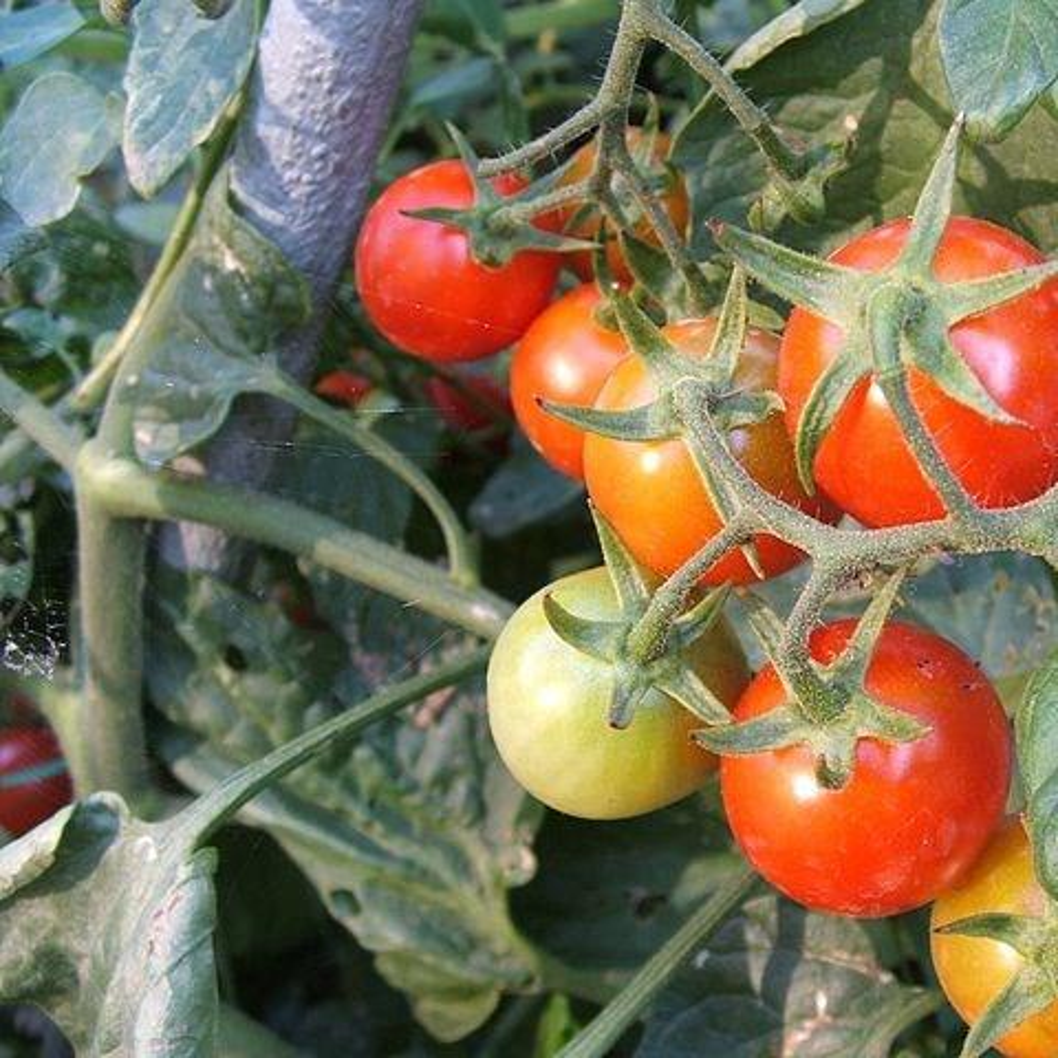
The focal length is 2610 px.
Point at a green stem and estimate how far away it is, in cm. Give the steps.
Position in the image: (287, 534)
Edge pixels: (80, 459), (508, 613)
Span in pixels = sqrt((508 - 80)^2 + (613 - 459)^2) = 455 px
Real span ≈ 5.6 cm
Distance from the camera = focal length * real span / span in pixels = 2610 * 5.6 / 455 = 32.1 cm
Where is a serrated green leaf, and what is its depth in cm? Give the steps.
Position in the image: (210, 331)
Edge pixels: (153, 463), (254, 230)
Span in pixels = sqrt((254 - 153)^2 + (463 - 230)^2) = 254 px
Real span ≈ 3.2 cm
Distance from the camera = focal length * real span / span in pixels = 2610 * 3.2 / 254 = 32.9 cm
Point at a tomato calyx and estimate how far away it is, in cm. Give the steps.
Position in the image: (686, 395)
Edge pixels: (618, 289), (761, 578)
Span in pixels = sqrt((761 - 618)^2 + (578 - 289)^2) = 322 px
Real span ≈ 3.2 cm
Distance from the camera = focal length * real span / span in pixels = 2610 * 3.2 / 322 = 25.9 cm
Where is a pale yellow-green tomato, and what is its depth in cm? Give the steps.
Position in the image: (578, 708)
Edge pixels: (492, 653), (706, 776)
Span in pixels = sqrt((706 - 492)^2 + (776 - 653)^2) = 247 px
Real span ≈ 2.6 cm
Distance from the camera = focal length * real span / span in pixels = 2610 * 2.6 / 247 = 27.5 cm
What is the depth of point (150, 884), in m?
0.30
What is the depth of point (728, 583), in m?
0.26
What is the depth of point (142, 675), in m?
0.35
